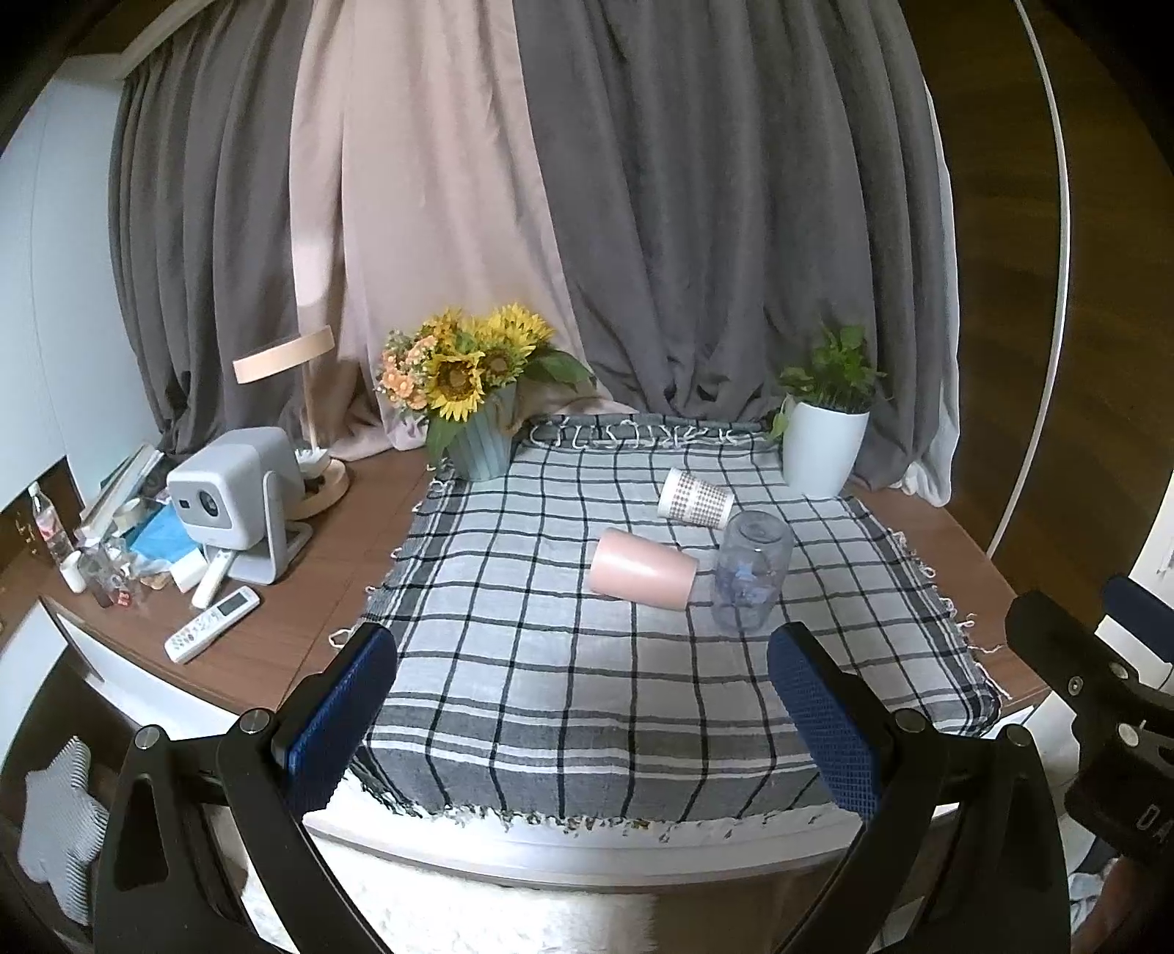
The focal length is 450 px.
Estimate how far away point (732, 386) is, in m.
0.733
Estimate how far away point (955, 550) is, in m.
0.522
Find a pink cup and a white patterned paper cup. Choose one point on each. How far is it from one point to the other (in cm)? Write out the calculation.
Pink cup: pixel (629, 568), depth ≈ 45.9 cm
White patterned paper cup: pixel (687, 498), depth ≈ 58.0 cm
Difference in the image plane ≈ 11.4 cm
Depth difference = 58.0 − 45.9 = 12.1 cm
Straight-line distance = √(difference in the image plane² + depth difference²) = √(11.4² + 12.1²) = 16.6 cm
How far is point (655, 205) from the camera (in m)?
0.589
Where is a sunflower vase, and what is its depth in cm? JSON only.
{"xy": [478, 452], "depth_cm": 70.2}
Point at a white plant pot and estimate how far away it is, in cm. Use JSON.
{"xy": [821, 442], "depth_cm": 60.3}
